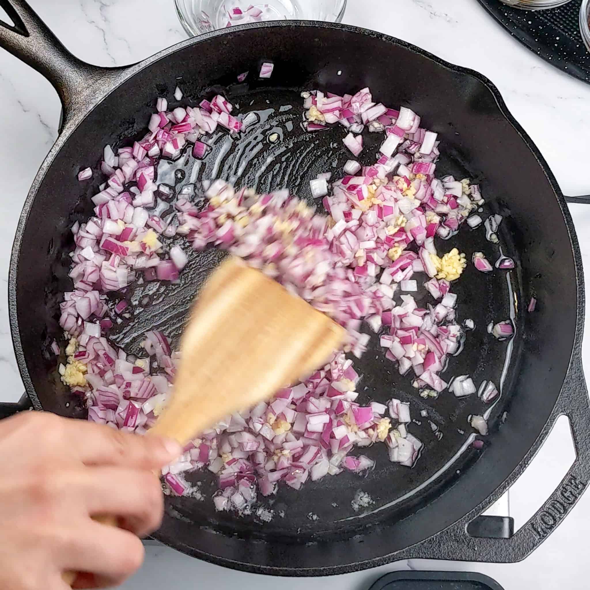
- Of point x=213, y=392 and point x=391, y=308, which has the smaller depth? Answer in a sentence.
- Point x=213, y=392 is nearer.
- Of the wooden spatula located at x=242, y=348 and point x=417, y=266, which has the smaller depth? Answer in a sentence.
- The wooden spatula located at x=242, y=348 is nearer.
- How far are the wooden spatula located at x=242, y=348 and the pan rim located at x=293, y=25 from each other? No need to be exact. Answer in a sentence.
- They're about 0.17 m apart.
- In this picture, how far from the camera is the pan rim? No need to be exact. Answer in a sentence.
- The pan rim sits about 0.45 m away.
